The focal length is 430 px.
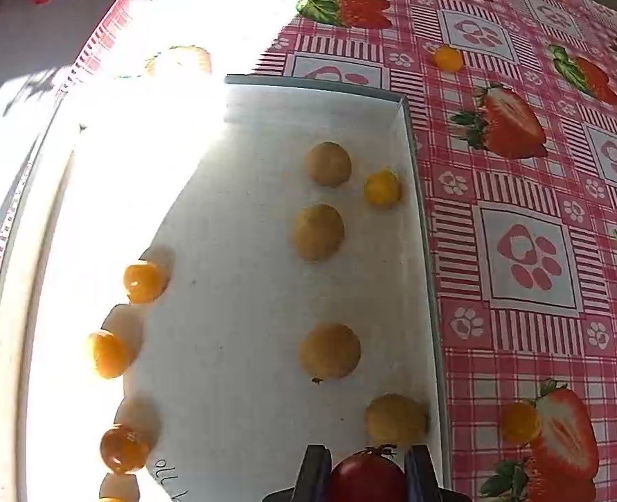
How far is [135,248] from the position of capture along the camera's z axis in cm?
21.1

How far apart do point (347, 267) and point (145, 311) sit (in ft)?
0.34

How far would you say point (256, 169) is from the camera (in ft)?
0.79

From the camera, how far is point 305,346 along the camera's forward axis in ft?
0.60

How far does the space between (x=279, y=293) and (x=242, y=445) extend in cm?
7.4

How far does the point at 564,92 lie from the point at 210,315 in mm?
358

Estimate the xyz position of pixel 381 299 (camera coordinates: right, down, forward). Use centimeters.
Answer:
(3.6, 2.4, 21.1)

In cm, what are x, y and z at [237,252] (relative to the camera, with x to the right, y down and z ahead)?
(-3.6, 0.0, 21.5)

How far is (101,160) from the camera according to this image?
23.6 cm

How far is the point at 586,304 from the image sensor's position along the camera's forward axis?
22.8 centimetres

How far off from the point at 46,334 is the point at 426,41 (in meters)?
0.35

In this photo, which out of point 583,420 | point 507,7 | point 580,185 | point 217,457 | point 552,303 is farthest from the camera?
point 507,7

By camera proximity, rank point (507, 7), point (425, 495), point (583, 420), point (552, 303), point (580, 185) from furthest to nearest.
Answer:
point (507, 7) → point (580, 185) → point (552, 303) → point (583, 420) → point (425, 495)

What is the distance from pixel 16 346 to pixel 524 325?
0.27 meters

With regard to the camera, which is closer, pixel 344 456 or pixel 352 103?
pixel 344 456

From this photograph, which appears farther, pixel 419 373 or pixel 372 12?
pixel 372 12

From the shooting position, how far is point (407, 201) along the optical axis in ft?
0.73

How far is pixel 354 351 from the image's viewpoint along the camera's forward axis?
0.18 meters

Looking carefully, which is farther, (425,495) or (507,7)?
(507,7)

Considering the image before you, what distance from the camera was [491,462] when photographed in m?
0.18

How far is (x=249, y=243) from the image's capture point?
0.22m

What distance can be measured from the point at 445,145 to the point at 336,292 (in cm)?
13.5

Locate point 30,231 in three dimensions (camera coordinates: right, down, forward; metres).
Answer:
(-0.148, -0.019, 0.194)
